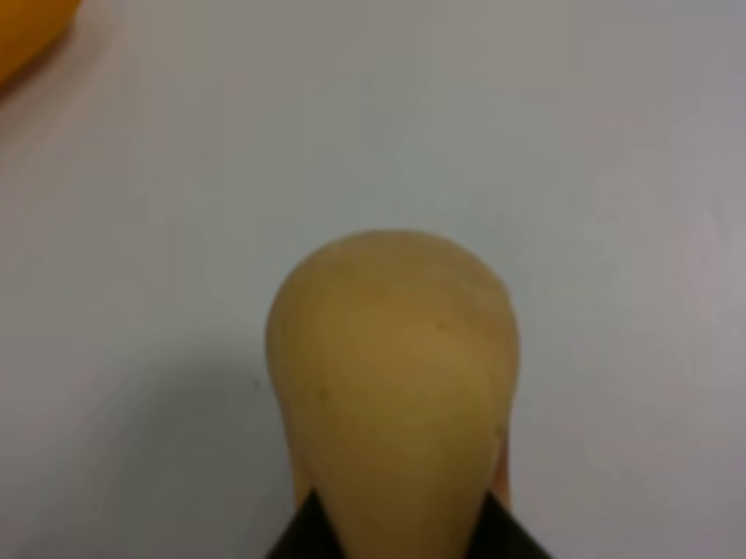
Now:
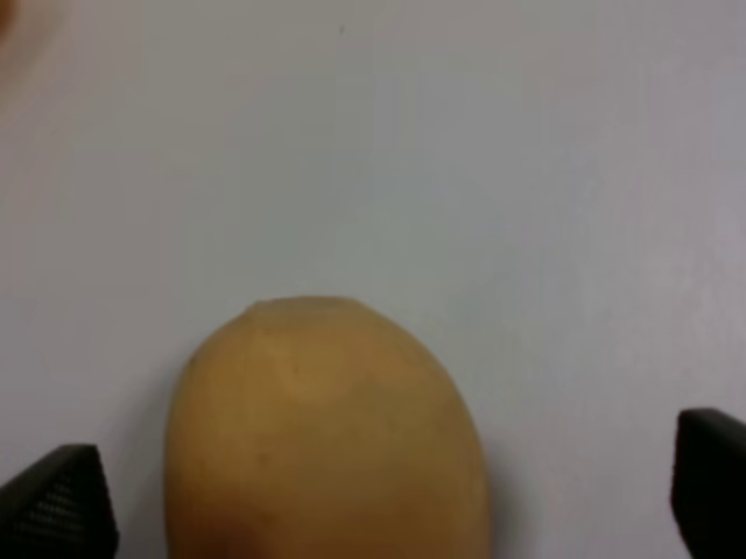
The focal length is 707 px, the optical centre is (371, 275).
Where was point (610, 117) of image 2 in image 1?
[544, 123]
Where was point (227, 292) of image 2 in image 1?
[238, 266]
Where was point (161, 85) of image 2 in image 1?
[181, 98]
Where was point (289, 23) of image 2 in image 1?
[285, 46]
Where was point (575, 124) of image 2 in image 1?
[515, 129]
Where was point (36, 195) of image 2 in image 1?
[83, 188]
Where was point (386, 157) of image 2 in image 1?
[364, 157]
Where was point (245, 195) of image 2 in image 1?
[251, 187]
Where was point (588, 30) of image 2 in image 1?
[528, 52]
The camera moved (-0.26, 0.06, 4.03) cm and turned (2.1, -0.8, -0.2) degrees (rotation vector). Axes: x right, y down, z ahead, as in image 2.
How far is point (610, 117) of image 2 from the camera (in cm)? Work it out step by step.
Same point in image 1: (544, 123)
Lens distortion: small
With the camera's turn undone = (544, 123) rotated by (-2.1, 0.8, 0.2) degrees = (554, 150)
Parallax in x = 554 - 610 = -56 px
Pixels from centre = 554 - 371 = 183 px
Depth = (focal length × move right - pixels from centre × move ahead) / parallax = (707 × (-0.26) - 183 × 4.03) / (-56) = (-183.82 - 737.49) / (-56) = -921.31 / (-56) = 16.5 cm
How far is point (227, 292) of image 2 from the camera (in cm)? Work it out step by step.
Same point in image 1: (238, 266)
Lens distortion: small
With the camera's turn undone = (238, 266) rotated by (-2.1, 0.8, 0.2) degrees = (248, 291)
Parallax in x = 248 - 227 = 21 px
Pixels from centre = 248 - 371 = -123 px
Depth = (focal length × move right - pixels from centre × move ahead) / parallax = (707 × (-0.26) - (-123) × 4.03) / 21 = (-183.82 - (-495.69)) / 21 = 311.87 / 21 = 14.9 cm
